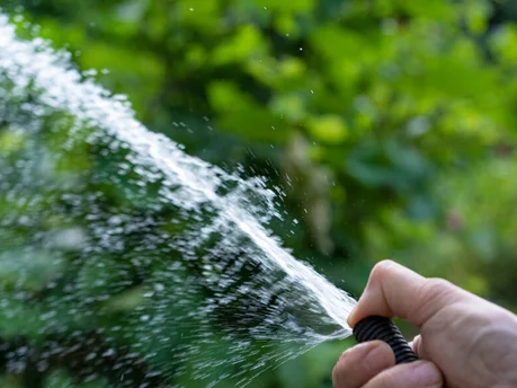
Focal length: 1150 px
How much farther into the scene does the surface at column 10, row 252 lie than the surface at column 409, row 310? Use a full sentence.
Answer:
The camera's distance to the surface at column 10, row 252 is greater than its distance to the surface at column 409, row 310 by 163mm.
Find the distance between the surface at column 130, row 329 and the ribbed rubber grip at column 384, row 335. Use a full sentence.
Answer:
As the crow flies, the surface at column 130, row 329 to the ribbed rubber grip at column 384, row 335 is 229mm.
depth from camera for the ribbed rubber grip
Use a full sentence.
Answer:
The ribbed rubber grip appears at a camera distance of 546mm.
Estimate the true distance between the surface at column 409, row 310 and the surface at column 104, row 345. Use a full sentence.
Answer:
The distance from the surface at column 409, row 310 to the surface at column 104, row 345 is 240mm.
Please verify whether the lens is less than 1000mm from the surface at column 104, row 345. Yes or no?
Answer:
yes
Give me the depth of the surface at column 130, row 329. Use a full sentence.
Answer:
Seen from the camera, the surface at column 130, row 329 lies at a depth of 728mm.
